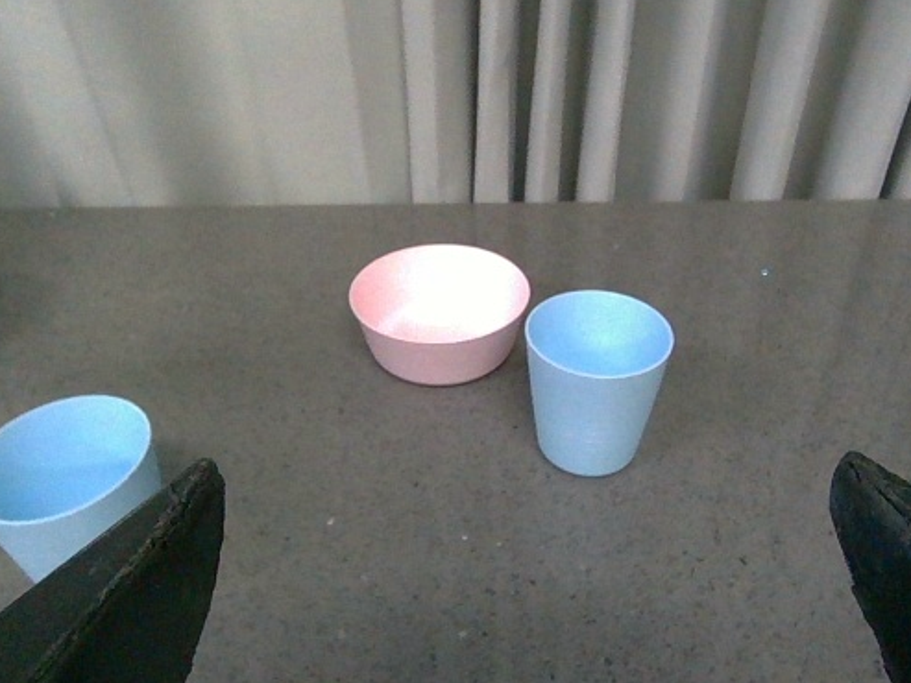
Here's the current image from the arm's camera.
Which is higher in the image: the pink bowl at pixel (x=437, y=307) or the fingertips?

The pink bowl at pixel (x=437, y=307)

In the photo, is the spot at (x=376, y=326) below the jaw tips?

No

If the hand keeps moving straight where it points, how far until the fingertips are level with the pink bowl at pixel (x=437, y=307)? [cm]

39.8 cm

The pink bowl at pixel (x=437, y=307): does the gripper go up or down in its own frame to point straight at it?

Down

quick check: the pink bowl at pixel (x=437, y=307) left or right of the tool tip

Left

